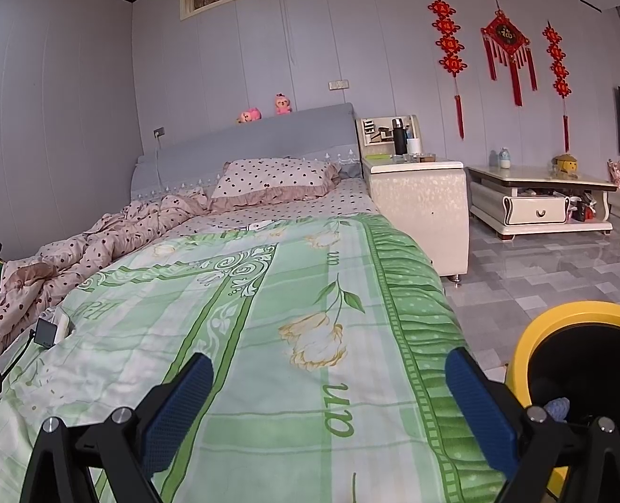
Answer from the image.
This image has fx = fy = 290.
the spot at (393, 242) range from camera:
58 cm
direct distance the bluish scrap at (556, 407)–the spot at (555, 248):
187 cm
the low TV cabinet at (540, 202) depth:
155 cm
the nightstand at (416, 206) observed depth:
124 cm
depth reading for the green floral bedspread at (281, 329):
38 cm
